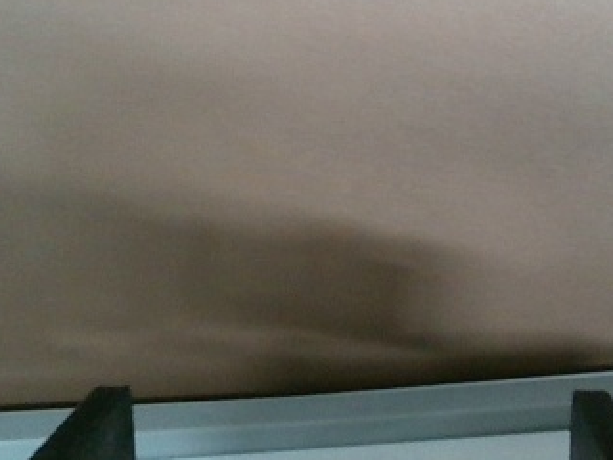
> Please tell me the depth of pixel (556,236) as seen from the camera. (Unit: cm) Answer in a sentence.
It's about 18.1 centimeters away.
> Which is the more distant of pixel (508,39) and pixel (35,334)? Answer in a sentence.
It's pixel (35,334).
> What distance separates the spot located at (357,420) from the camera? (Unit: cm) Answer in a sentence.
It's about 19.4 centimeters away.
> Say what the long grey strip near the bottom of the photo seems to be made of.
It seems to be made of metal or smooth plastic.
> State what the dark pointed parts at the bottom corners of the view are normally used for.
Gripping and holding things.
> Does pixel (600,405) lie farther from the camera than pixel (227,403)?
no
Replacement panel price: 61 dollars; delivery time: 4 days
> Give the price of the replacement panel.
The replacement panel costs 61 dollars.
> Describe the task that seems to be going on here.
The gripper seems to be close to a pale grey edge in front of a brown surface, but the exact task isn't clear.
